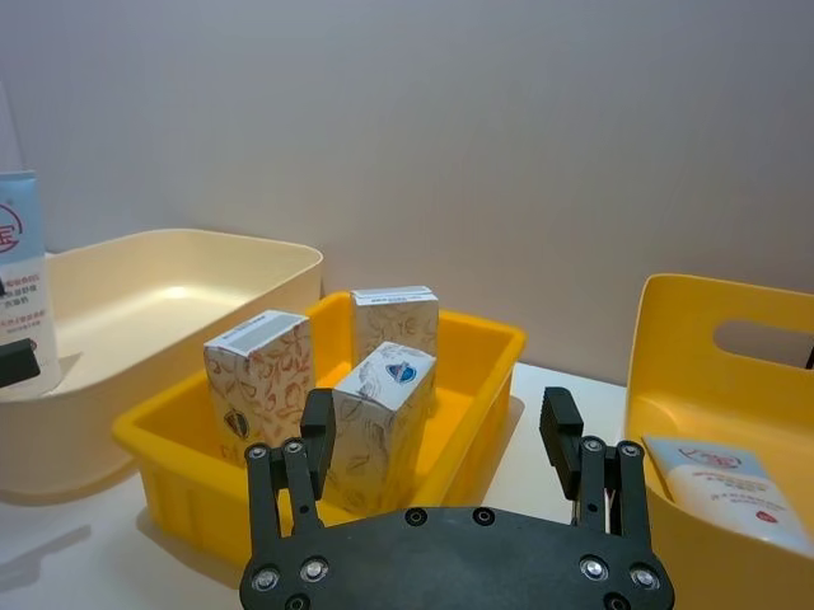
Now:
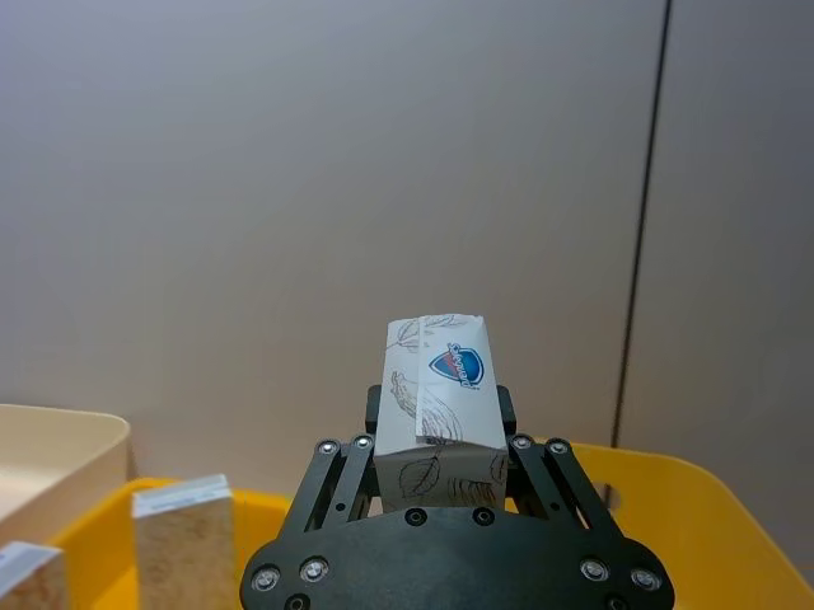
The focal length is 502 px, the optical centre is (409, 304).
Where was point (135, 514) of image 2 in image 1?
[358, 303]
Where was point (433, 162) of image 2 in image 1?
out of view
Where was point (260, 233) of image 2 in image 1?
[456, 58]
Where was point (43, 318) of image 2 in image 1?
[247, 152]
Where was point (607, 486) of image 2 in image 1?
out of view
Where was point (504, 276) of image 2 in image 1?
[731, 99]
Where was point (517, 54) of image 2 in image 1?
out of view
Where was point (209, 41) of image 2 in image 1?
out of view
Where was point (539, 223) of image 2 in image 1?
[794, 28]
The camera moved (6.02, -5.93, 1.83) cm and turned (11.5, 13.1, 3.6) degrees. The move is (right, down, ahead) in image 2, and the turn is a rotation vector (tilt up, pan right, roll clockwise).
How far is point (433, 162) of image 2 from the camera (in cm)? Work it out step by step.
Match in image 1: out of view, so can't triangulate
Estimated depth: about 40.4 cm
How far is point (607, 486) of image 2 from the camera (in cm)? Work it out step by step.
Match in image 1: out of view, so can't triangulate
Estimated depth: about 42.3 cm
